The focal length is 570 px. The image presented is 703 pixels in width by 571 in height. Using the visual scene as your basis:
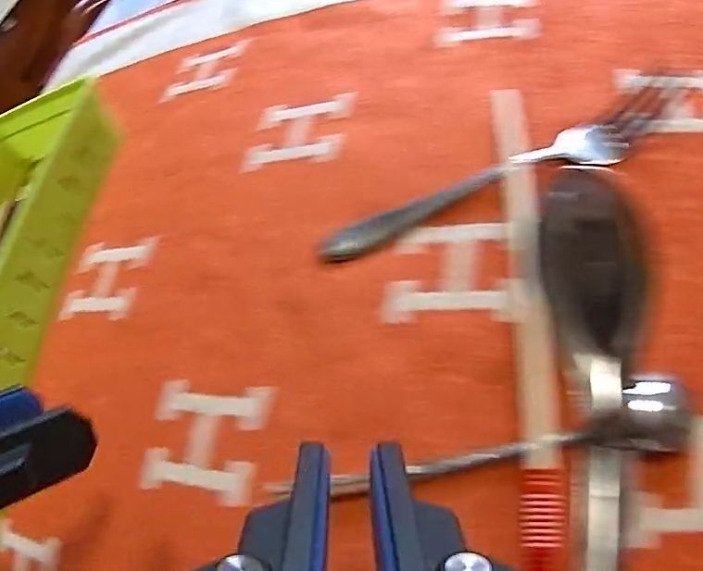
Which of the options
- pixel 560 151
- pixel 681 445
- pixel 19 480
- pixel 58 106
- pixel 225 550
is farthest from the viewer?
pixel 58 106

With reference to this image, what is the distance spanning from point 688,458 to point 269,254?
0.174 m

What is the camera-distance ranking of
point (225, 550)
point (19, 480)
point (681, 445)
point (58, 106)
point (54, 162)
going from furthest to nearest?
1. point (58, 106)
2. point (54, 162)
3. point (225, 550)
4. point (681, 445)
5. point (19, 480)

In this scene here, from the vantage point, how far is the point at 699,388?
14.9cm

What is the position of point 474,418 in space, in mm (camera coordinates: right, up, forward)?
(39, -41, 171)

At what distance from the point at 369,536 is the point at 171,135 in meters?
0.242

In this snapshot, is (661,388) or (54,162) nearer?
(661,388)

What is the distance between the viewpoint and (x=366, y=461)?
0.176 metres

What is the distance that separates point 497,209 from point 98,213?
8.51 inches

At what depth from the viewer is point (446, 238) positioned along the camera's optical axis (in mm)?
207

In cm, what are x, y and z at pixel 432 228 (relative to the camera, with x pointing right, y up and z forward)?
(3.0, 2.2, 21.2)

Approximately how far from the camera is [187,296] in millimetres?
239

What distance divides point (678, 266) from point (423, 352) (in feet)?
0.307

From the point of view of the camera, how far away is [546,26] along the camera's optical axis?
0.246 m

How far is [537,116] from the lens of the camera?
221 millimetres

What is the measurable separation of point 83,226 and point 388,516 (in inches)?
10.35

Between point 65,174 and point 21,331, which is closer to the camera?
point 21,331

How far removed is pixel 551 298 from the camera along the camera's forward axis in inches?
6.52

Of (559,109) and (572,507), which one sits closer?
(572,507)

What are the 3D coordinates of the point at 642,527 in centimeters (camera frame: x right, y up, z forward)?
(8.4, -6.8, 13.6)

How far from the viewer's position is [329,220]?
23.1cm

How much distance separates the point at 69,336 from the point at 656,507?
260 millimetres

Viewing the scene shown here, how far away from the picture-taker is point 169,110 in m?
0.319
